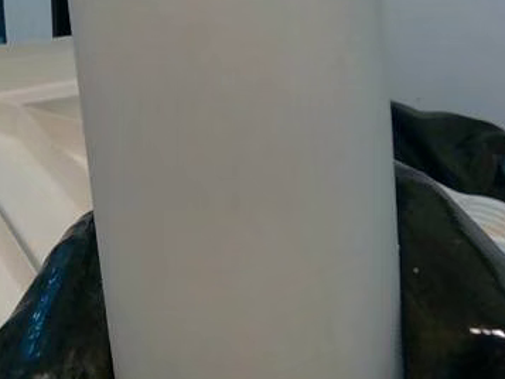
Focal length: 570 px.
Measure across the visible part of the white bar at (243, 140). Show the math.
Actual size: about 3.4 cm
Edge pixels: (88, 151), (389, 131)
Size in pixels = sqrt((389 - 88)^2 + (151 - 131)^2) = 302 px
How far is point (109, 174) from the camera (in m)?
0.062
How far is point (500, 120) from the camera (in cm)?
57.9
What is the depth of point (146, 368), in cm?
6.1
